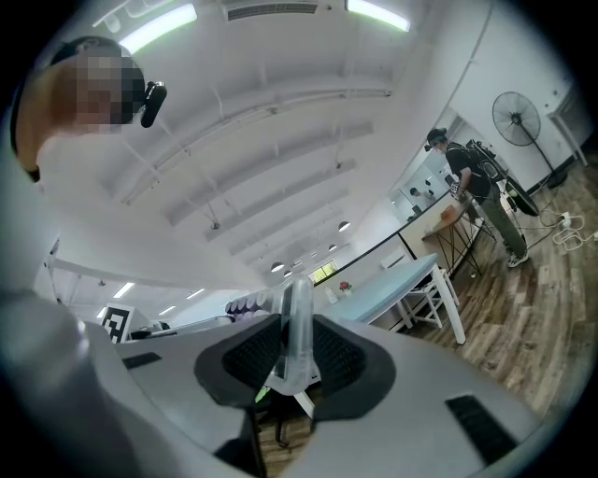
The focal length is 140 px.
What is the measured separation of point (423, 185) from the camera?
3773 millimetres

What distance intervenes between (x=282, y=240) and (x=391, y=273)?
17.193 ft

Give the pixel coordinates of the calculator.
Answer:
(297, 331)

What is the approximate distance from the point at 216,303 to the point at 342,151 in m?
7.085

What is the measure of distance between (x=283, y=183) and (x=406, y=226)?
3.220 metres

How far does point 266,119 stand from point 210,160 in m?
1.205

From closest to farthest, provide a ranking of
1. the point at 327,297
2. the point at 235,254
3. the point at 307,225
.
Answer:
the point at 327,297 < the point at 235,254 < the point at 307,225

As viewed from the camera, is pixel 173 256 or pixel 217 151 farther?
pixel 173 256

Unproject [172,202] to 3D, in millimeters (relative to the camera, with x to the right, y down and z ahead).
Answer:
(-2547, -853, 2242)

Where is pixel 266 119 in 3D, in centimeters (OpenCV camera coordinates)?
(-54.0, -214.3, 194.2)

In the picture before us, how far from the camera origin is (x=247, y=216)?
13.007 feet

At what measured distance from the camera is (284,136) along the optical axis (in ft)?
8.096

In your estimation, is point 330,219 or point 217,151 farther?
point 330,219

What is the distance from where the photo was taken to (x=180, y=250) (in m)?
2.809

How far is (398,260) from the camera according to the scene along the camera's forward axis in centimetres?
143.1

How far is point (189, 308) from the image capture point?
4844 mm

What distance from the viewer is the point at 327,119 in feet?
8.165

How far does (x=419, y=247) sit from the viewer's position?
1.489 meters
